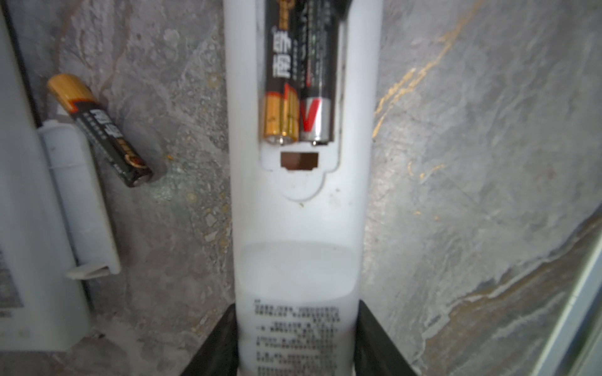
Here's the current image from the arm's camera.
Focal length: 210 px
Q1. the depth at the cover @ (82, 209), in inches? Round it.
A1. 3 inches

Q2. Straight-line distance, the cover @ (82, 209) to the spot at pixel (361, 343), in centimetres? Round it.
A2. 12 centimetres

